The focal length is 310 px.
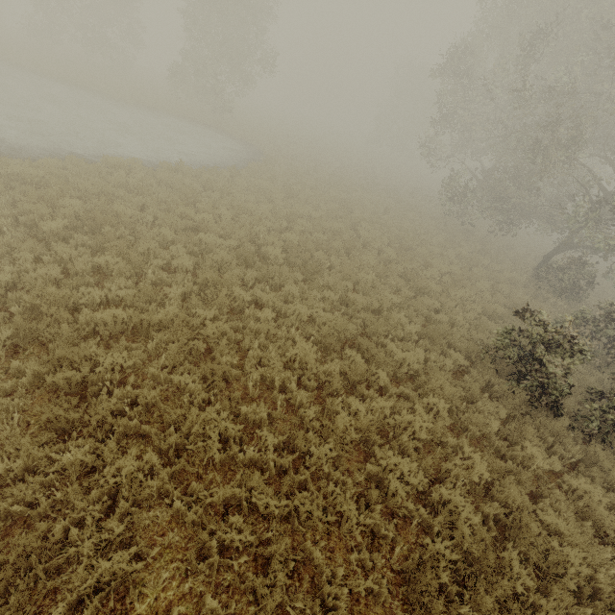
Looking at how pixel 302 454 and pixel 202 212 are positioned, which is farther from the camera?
pixel 202 212

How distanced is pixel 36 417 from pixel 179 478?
7.48 feet

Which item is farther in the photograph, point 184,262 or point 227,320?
point 184,262

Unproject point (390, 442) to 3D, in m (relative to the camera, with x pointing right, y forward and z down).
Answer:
(1.65, 6.09, 2.67)

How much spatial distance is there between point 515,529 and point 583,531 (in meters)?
1.71

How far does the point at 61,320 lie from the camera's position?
5.37 metres

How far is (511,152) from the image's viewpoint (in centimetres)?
1906

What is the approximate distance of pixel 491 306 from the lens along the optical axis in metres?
11.8

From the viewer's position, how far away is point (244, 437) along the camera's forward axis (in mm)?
5090

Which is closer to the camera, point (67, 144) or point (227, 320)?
point (227, 320)

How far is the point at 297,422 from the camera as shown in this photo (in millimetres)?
5750

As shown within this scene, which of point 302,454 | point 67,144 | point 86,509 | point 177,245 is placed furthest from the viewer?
point 67,144

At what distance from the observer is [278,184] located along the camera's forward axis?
17250 millimetres

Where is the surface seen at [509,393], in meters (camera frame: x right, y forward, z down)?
(5.25, 7.99, 2.23)

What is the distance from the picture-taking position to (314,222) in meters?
13.5

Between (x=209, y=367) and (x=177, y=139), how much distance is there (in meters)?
19.9

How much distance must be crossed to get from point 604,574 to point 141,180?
15953mm

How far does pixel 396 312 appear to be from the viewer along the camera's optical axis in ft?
32.0

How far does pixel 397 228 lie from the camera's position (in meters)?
17.3

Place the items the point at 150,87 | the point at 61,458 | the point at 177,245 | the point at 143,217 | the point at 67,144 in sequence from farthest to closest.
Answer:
1. the point at 150,87
2. the point at 67,144
3. the point at 143,217
4. the point at 177,245
5. the point at 61,458

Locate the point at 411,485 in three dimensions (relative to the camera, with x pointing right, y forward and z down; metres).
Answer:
(1.77, 5.23, 3.03)
